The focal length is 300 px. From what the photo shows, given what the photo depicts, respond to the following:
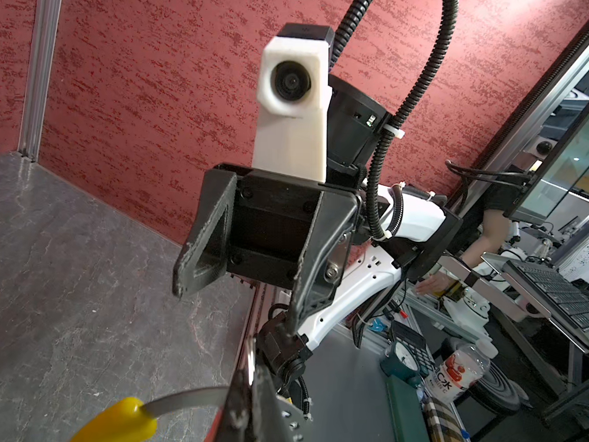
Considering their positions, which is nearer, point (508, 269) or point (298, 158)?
point (298, 158)

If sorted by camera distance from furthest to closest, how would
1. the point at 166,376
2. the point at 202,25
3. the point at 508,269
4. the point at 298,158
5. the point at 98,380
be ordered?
the point at 202,25, the point at 508,269, the point at 166,376, the point at 98,380, the point at 298,158

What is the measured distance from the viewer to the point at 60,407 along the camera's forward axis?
0.359 meters

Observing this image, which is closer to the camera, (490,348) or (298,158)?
(298,158)

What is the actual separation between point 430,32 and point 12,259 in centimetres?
88.1

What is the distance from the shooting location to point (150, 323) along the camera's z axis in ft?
1.731

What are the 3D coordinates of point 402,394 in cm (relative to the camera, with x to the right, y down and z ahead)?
(23.9, 37.0, 73.9)

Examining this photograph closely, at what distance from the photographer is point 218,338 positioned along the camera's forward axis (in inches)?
23.45

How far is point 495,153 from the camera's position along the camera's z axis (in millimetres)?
689

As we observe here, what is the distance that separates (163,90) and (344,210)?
26.31 inches

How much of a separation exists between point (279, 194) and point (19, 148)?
905mm

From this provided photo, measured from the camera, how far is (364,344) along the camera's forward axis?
0.854m

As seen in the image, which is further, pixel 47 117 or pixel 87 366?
pixel 47 117

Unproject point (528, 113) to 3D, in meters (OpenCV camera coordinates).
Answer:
(0.449, -0.199, 0.661)

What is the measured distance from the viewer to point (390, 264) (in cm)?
50.8

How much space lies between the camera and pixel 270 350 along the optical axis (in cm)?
48.4

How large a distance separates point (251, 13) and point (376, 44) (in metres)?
0.265

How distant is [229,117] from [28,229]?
0.478 meters

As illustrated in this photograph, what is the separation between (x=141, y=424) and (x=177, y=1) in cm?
74.4

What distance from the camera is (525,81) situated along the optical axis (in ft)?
2.167

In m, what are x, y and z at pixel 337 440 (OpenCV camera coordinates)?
(0.073, 0.374, 0.571)

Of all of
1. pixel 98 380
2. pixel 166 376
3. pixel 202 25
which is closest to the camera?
pixel 98 380

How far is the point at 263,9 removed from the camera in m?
0.609
